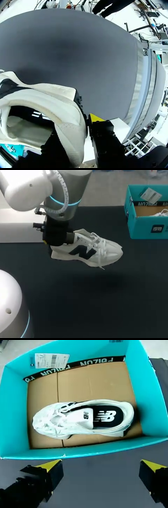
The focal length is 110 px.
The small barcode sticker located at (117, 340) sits 9 inches from the camera.
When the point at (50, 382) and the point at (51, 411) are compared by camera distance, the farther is the point at (50, 382).
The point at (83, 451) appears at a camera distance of 8 inches.
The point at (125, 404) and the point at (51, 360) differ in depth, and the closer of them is the point at (125, 404).
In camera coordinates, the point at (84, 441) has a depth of 13 inches.
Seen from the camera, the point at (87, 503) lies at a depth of 12 inches.
